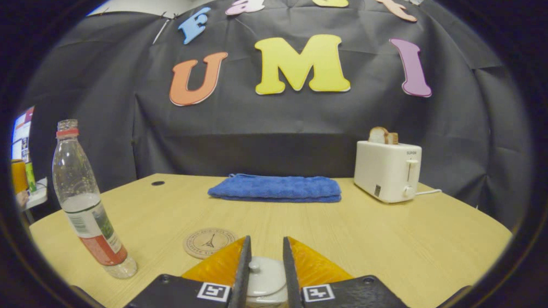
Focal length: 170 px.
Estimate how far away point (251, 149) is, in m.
0.66
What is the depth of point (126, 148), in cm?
74.6
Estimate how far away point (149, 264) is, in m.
0.17
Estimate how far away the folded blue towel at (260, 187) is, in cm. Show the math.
Physical size ≈ 35.5 cm
Edges: (215, 186), (341, 191)
Size in pixels = √((341 − 215)² + (191 − 186)²) = 126 px
Distance from the camera = focal length × physical size / size in pixels = 170 × 35.5 / 126 = 47.9 cm
